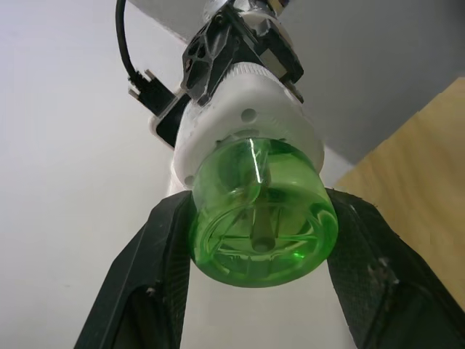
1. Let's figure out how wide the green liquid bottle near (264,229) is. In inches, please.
1.4 inches
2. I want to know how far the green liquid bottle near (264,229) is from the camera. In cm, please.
7.7 centimeters
